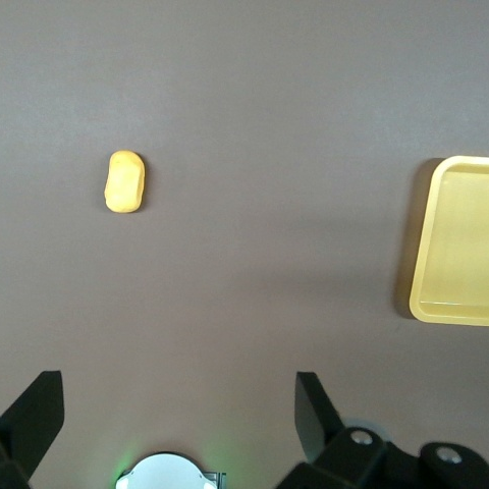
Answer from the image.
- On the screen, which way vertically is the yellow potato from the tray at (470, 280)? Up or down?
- Up
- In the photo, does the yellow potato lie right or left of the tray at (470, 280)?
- Left
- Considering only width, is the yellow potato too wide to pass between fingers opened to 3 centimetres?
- Yes
